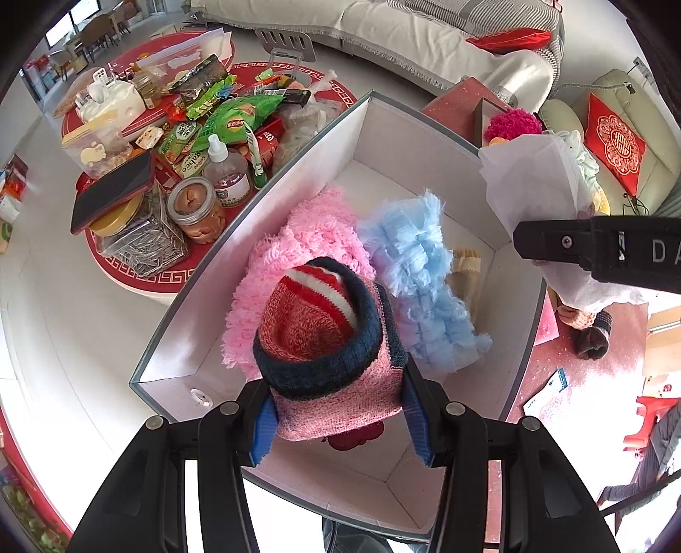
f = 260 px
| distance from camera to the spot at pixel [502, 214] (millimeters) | 114 |
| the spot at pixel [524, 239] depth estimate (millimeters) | 104 |
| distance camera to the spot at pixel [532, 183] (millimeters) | 91 |
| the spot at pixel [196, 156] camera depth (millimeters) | 403 |
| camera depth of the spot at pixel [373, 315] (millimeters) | 89 |
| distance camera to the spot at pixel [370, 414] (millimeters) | 94 |
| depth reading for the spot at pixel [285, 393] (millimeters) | 80 |
